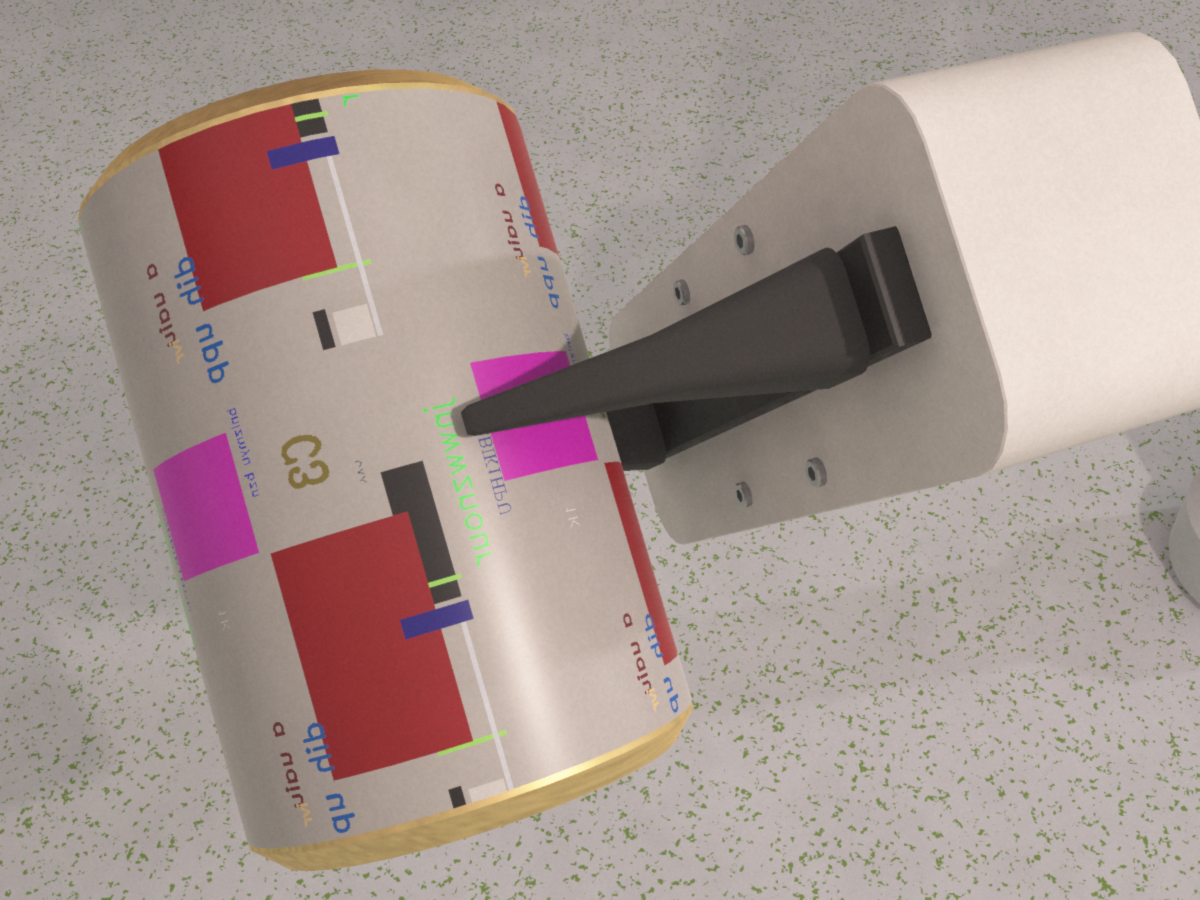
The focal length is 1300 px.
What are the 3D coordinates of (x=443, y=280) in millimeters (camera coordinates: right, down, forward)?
(-22, -24, 185)

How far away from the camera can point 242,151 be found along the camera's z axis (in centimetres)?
18.1

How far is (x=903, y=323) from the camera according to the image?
0.171 m

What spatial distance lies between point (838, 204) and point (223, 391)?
92 millimetres

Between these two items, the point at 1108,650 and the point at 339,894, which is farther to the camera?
the point at 1108,650

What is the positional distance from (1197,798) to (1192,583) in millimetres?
90

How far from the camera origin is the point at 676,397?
0.604ft

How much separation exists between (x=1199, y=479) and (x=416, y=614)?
0.427 metres

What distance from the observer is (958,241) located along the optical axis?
16.2 centimetres

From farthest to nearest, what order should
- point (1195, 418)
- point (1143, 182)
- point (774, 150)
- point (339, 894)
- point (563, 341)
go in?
point (774, 150) → point (1195, 418) → point (339, 894) → point (563, 341) → point (1143, 182)

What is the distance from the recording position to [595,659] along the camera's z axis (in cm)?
18.5

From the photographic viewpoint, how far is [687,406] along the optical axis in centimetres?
24.9

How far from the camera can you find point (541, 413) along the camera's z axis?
0.179 meters

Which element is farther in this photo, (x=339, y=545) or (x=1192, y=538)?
(x=1192, y=538)

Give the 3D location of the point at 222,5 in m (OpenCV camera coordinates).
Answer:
(-0.262, -0.308, 0.898)

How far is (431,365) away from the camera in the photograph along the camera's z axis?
182mm

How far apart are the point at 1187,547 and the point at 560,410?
40.6cm
